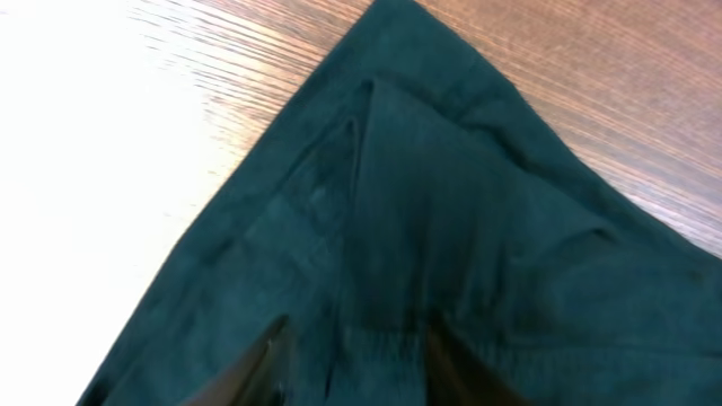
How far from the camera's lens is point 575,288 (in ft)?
0.625

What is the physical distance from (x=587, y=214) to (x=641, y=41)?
0.096 m

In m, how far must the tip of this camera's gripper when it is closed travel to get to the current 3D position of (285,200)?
0.073

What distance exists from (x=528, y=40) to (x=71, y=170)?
20.3 cm

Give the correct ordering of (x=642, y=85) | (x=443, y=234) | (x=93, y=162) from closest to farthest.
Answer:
(x=93, y=162) < (x=443, y=234) < (x=642, y=85)

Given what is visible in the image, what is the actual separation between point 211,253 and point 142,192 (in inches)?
1.38

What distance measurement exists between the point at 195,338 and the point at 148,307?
2.2cm

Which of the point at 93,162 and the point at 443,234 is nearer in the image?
the point at 93,162

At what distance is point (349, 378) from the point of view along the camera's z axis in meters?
0.164

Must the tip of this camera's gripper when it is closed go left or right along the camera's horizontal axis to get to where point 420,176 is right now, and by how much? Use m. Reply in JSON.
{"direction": "right", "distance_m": 0.027}

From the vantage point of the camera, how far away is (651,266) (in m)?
0.201

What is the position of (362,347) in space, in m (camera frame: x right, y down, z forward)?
(0.000, 0.065, 0.164)

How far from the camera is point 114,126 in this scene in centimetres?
13.7

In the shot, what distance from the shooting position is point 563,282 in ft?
0.617

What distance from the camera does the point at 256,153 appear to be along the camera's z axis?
0.149 meters

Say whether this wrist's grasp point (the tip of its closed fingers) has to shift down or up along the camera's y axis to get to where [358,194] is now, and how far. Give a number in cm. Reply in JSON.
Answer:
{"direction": "up", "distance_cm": 3.8}

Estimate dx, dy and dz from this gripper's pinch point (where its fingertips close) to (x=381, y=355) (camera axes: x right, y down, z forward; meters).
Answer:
(0.010, 0.035, 0.071)

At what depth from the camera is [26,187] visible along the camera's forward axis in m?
0.132

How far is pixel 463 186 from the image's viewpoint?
0.561 ft

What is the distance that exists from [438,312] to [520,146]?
8.9 cm

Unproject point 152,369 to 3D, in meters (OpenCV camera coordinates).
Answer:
(-0.083, 0.066, 0.145)

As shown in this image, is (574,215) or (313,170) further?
(574,215)

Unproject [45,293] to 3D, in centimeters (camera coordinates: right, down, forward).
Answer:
(-11.8, 3.4, 13.6)

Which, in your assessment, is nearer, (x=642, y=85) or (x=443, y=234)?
(x=443, y=234)

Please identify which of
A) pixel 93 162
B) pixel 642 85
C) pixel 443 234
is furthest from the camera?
pixel 642 85

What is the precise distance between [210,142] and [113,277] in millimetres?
64

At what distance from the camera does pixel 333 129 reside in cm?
15.4
